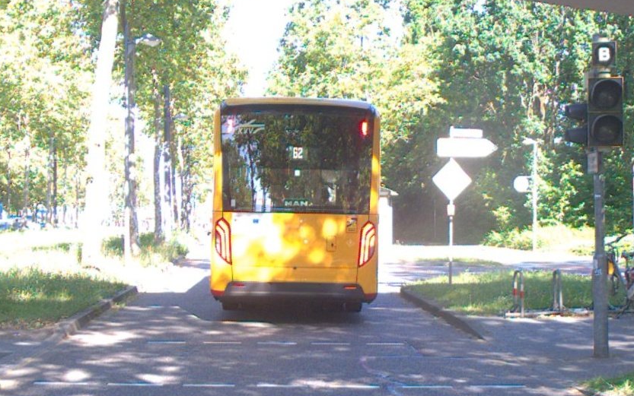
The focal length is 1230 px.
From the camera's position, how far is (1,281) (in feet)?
78.8

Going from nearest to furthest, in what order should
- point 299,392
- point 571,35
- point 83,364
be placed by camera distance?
point 299,392 → point 83,364 → point 571,35

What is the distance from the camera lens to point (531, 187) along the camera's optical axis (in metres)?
54.6

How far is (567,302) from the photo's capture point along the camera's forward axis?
1976cm

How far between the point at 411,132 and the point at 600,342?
5272 centimetres

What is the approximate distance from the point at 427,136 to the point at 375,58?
10459 mm

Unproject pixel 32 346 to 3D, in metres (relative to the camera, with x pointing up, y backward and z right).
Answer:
(-1.73, -14.91, -3.47)

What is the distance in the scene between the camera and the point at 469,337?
16855 mm

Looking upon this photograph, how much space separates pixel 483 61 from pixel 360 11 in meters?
11.8

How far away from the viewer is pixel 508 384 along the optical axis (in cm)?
1196

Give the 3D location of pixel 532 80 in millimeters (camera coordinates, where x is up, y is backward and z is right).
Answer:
(5007, -55414, 9680)

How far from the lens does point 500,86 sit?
56.8 meters

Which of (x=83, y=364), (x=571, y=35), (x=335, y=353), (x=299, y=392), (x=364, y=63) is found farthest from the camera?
(x=364, y=63)

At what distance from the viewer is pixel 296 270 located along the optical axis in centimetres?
1786

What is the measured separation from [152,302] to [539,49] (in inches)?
1366

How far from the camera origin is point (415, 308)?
22.0m

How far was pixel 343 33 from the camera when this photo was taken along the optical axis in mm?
58976

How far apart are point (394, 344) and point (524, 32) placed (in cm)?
4082

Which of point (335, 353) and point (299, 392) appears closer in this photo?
point (299, 392)

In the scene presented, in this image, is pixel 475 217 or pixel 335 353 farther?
pixel 475 217

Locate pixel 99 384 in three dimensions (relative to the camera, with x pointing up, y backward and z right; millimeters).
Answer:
(-1692, -11618, -2067)

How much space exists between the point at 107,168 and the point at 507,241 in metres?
33.9

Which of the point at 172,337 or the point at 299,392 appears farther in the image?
the point at 172,337
